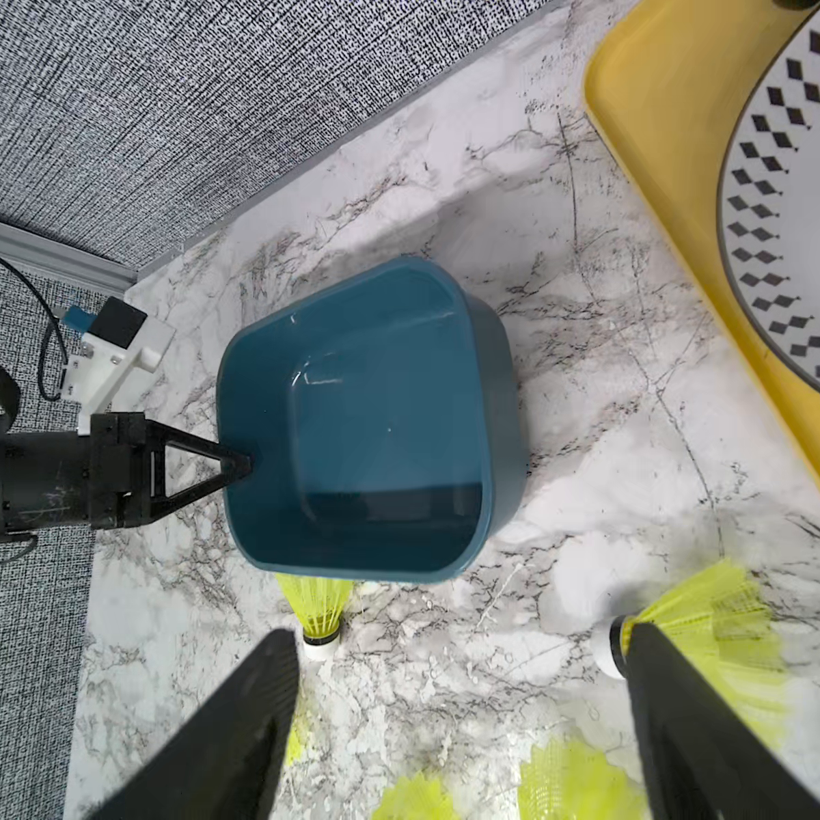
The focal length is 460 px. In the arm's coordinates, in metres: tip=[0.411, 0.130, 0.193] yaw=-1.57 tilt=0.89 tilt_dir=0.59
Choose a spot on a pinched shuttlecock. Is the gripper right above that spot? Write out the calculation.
Pinched shuttlecock: at (714, 616)
Going straight down, the gripper lands at: (652, 576)
Error right in the image ≈ 0.028 m
Error up in the image ≈ -0.015 m
Image right, in the arm's axes = (cos(yaw), sin(yaw)) = (cos(-1.57), sin(-1.57)) = (0.001, -1.000)
Image up, in the arm's axes = (-sin(yaw), cos(yaw)) = (1.000, 0.001)
Move = error right × image right + error up × image up = 0.028 × (0.001, -1.000) + (-0.015) × (1.000, 0.001) = (-0.015, -0.028) m
Goal = tip + move = (0.411, 0.130) + (-0.015, -0.028) = (0.396, 0.102) m
Length of the move = √((-0.015)² + (-0.028)²) = 0.032 m
Lined up (within 0.02 m)? 0.032 ≥ 0.02, so no
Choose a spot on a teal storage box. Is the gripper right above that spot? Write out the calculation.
Teal storage box: at (367, 385)
Going straight down, the gripper lands at: (652, 576)
Error right in the image ≈ -0.191 m
Error up in the image ≈ 0.119 m
Image right, in the arm's axes = (cos(yaw), sin(yaw)) = (cos(-1.57), sin(-1.57)) = (0.001, -1.000)
Image up, in the arm's axes = (-sin(yaw), cos(yaw)) = (1.000, 0.001)
Move = error right × image right + error up × image up = -0.191 × (0.001, -1.000) + 0.119 × (1.000, 0.001) = (0.119, 0.191) m
Goal = tip + move = (0.411, 0.130) + (0.119, 0.191) = (0.530, 0.321) m
Length of the move = √(0.119² + 0.191²) = 0.225 m
Lined up (within 0.02 m)? 0.225 ≥ 0.02, so no
